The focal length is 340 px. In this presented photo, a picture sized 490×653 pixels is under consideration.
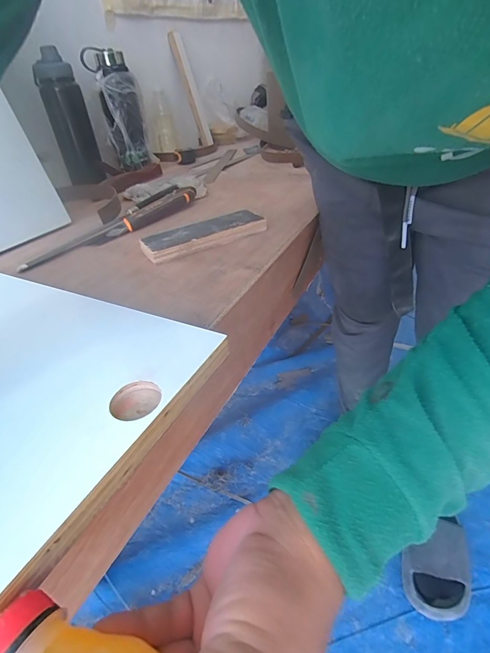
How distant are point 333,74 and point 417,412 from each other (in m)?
0.205

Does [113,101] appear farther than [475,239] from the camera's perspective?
Yes

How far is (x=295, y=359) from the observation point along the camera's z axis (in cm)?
119.1

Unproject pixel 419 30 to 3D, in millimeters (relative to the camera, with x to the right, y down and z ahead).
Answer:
(78, -133, 155)

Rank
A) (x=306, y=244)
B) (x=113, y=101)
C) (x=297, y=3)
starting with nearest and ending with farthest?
(x=297, y=3), (x=306, y=244), (x=113, y=101)

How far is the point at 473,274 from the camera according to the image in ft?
1.462

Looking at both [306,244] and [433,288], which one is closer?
[433,288]

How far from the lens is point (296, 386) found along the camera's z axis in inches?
42.97

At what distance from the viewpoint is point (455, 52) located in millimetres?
154

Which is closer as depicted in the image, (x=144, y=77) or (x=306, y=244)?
(x=306, y=244)

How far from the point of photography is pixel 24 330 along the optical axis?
0.321m

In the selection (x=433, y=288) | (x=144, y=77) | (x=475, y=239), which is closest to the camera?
(x=475, y=239)

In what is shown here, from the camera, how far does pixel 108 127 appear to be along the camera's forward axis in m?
0.818

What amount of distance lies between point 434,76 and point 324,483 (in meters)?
0.211

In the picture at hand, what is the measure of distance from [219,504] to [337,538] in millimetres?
744

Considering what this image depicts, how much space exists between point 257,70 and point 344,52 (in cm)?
152.9

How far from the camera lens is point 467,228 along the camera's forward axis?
42.4 cm

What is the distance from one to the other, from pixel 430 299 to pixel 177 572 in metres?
0.730

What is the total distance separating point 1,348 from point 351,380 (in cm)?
68.5

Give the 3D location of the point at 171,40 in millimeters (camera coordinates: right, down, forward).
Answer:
(-213, -830, 999)

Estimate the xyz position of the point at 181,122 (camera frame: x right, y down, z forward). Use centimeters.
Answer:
(-20.2, -64.6, 109.3)

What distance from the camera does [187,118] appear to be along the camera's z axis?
111.8cm

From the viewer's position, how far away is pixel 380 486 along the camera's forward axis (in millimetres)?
179
